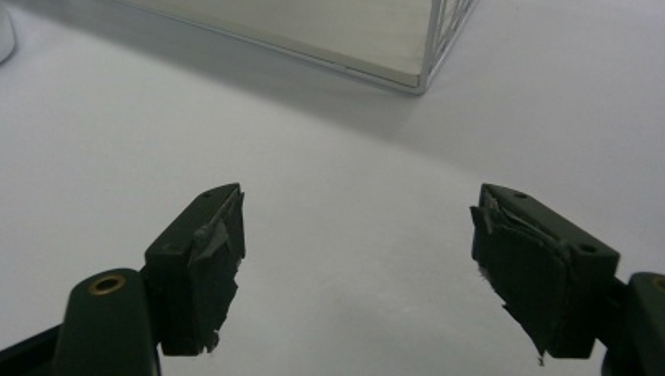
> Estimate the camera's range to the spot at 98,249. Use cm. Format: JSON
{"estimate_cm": 19.2}
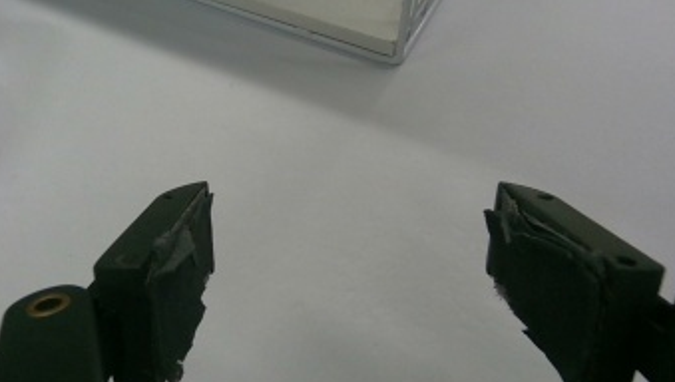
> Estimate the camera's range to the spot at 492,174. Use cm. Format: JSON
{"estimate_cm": 20.6}
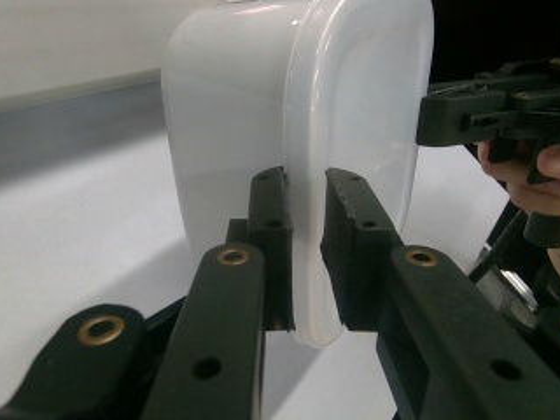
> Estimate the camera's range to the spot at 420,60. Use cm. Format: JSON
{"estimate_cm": 17.8}
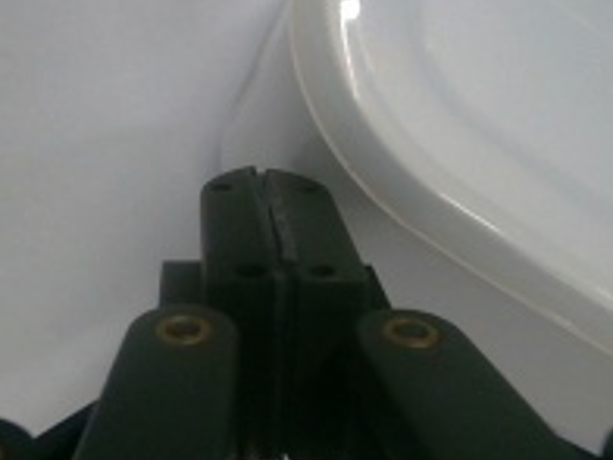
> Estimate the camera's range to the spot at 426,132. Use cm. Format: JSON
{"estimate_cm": 15.9}
